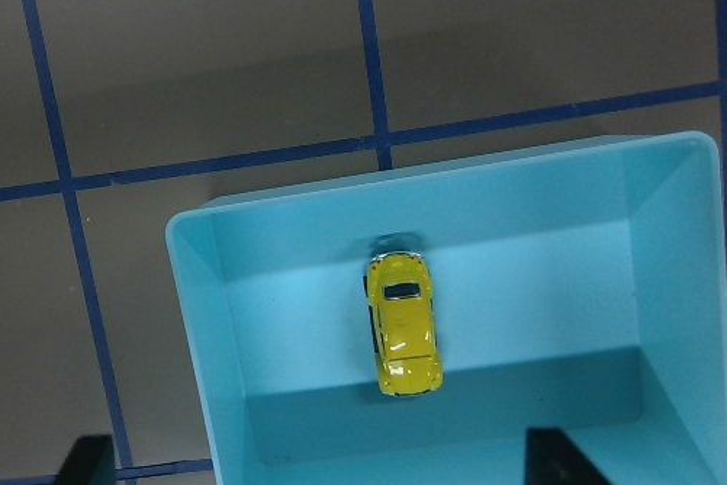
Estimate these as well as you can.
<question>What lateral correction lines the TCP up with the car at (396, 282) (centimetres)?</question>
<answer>Approximately 7.8cm to the right.</answer>
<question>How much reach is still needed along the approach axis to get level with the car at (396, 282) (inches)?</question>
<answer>12.0in more.</answer>
